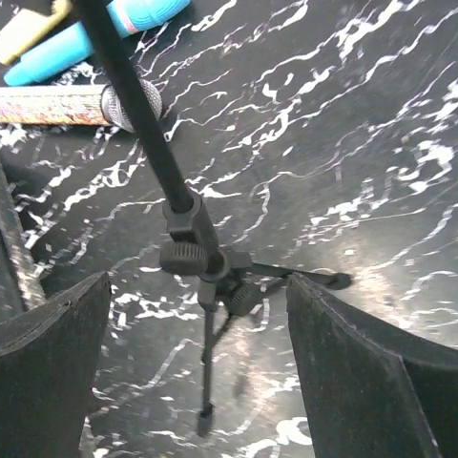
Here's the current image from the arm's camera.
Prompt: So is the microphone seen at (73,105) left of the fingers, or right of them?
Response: left

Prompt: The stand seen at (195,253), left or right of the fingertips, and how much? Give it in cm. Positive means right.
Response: -0.1

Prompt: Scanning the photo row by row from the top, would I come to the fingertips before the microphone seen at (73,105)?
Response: no

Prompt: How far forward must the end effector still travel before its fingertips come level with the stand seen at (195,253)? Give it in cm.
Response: 2.0

